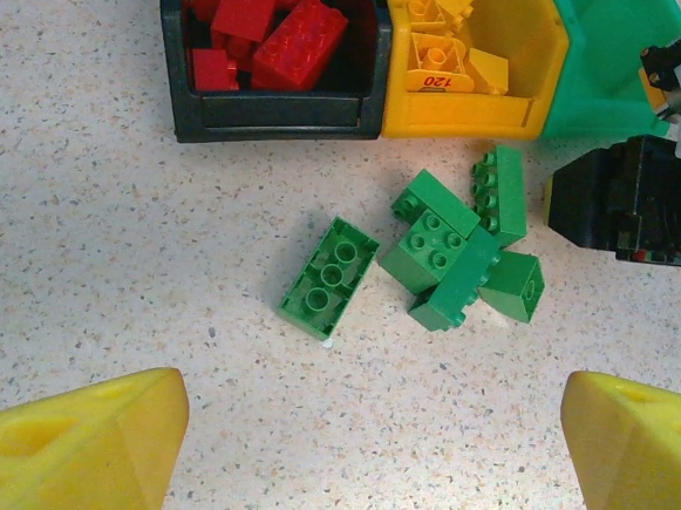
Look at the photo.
Prompt: To push the green bin at pixel <601, 18> off the farther of the photo's left and right edges, which side of it do I poke, left or right?
Response: Right.

Prompt: Within the frame, could more equal-width items be lined up side by side to the right of the green bin at pixel <601, 18> than to its left?
Response: No.

Prompt: Is 'go left' good advice for getting the gripper to the loose green bricks at pixel <455, 252>, judging by the camera view?
Response: No.

